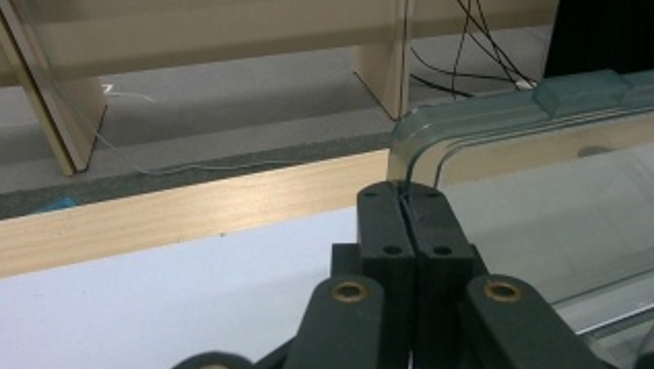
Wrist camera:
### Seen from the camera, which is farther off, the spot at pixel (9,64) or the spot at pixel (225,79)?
The spot at pixel (225,79).

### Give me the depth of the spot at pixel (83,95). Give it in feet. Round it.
5 ft.

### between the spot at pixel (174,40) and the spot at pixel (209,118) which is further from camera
The spot at pixel (209,118).

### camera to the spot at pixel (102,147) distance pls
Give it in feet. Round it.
5 ft.

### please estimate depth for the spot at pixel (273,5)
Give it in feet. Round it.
5 ft.

